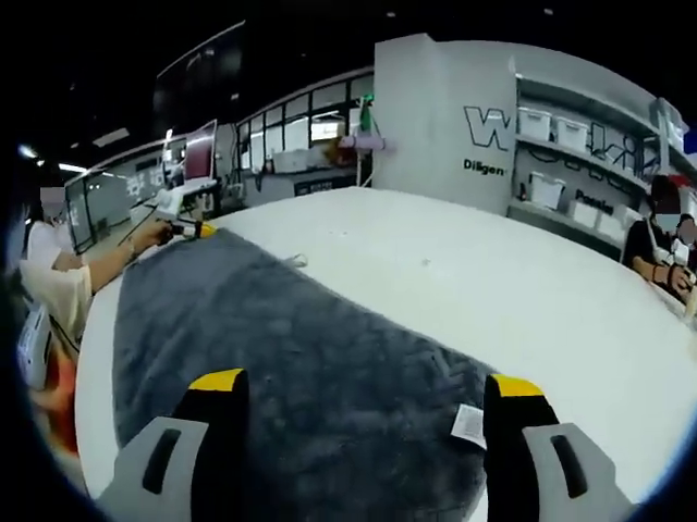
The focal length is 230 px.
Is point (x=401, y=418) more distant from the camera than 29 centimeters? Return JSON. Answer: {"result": false}
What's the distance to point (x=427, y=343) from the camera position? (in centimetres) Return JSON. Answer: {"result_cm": 21.7}
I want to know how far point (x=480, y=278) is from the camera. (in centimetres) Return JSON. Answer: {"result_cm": 34.5}
